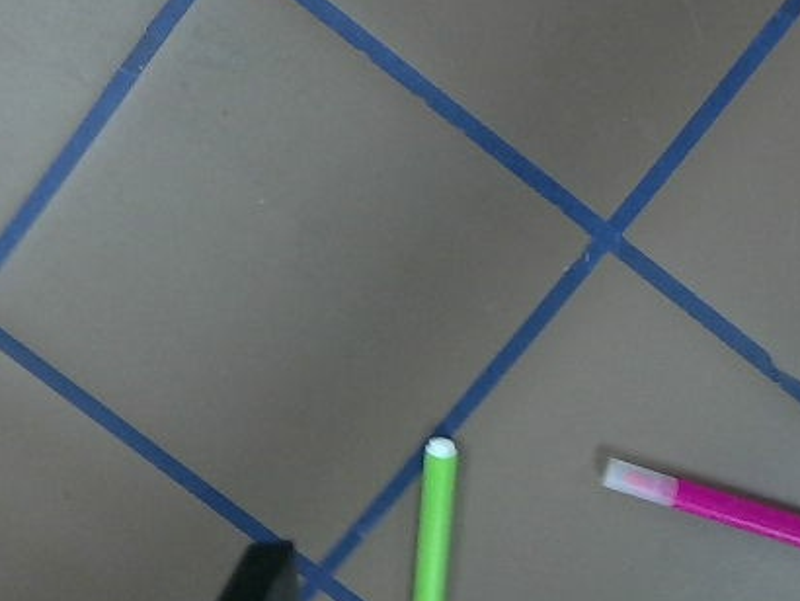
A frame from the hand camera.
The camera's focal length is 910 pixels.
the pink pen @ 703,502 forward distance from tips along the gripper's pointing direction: 294 mm
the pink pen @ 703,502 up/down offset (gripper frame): 114 mm down
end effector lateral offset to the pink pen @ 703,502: 90 mm right
